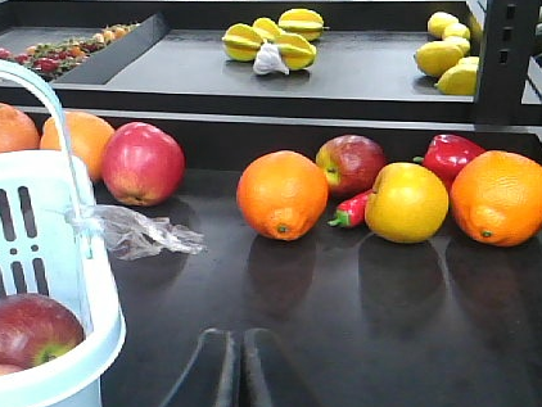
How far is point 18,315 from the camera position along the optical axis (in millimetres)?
437

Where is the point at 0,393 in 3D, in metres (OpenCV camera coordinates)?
(-0.114, 0.080, 0.262)

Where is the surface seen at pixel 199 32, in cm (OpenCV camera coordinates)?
(-17.6, -42.0, 156.9)

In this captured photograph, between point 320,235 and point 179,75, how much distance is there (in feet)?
2.184

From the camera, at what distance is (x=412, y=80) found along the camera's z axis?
1.188m

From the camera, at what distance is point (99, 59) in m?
1.209

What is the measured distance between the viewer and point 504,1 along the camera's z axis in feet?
2.429

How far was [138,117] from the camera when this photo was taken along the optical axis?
83.3cm

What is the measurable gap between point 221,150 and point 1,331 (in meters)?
0.451

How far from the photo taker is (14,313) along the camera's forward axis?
1.436ft

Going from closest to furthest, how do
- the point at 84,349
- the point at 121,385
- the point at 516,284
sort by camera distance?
the point at 84,349 < the point at 121,385 < the point at 516,284

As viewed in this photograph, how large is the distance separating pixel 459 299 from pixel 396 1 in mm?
1040

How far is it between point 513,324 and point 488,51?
357mm

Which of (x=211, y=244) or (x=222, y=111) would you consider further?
(x=222, y=111)

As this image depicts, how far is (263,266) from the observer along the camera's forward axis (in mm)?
636

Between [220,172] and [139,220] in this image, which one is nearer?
[139,220]

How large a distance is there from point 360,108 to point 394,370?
46.8cm

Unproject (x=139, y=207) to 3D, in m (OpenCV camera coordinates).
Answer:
(-0.158, 0.005, 0.754)

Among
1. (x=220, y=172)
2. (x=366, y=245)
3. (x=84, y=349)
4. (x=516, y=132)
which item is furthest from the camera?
(x=220, y=172)

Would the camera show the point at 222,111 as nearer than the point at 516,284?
No

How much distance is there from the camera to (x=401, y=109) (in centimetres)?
88.1

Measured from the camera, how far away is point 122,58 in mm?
1301

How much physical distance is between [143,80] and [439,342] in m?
0.855
